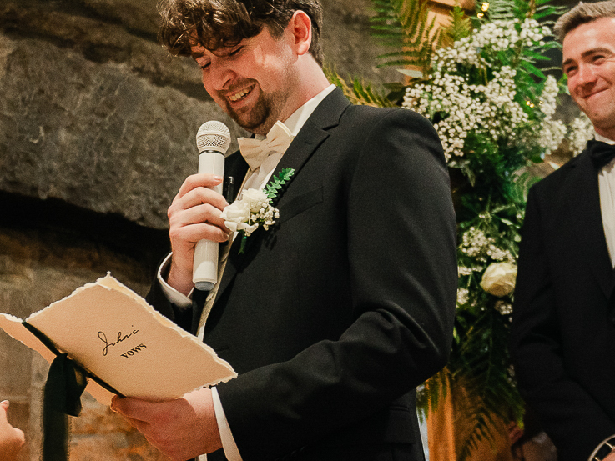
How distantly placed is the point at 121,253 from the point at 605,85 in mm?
1429

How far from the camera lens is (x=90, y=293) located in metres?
1.42

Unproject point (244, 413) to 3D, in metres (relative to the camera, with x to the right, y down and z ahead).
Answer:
(-0.09, 0.26, 1.57)

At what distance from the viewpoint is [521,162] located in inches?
126

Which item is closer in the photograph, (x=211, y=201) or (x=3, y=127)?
(x=211, y=201)

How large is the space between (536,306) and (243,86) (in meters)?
0.96

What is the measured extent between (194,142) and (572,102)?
3202 millimetres

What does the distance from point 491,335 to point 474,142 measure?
551 mm

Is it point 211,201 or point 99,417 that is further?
point 99,417

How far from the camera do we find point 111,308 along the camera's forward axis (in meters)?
1.44

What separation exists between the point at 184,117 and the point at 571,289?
4.12 ft

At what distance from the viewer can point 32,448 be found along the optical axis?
2867 mm

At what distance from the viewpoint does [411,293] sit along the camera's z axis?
1.66 m

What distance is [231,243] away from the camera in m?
1.89

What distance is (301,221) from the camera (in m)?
1.79

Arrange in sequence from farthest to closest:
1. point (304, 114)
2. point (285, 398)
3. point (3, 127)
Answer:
point (3, 127) → point (304, 114) → point (285, 398)

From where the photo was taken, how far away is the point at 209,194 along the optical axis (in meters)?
1.81

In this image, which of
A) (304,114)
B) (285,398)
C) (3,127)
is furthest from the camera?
(3,127)

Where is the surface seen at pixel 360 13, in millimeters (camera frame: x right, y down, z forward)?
(169, -697, 3453)

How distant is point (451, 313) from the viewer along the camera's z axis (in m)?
1.74

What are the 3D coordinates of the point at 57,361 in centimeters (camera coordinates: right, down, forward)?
(-36, 19, 162)

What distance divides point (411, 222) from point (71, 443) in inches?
61.7
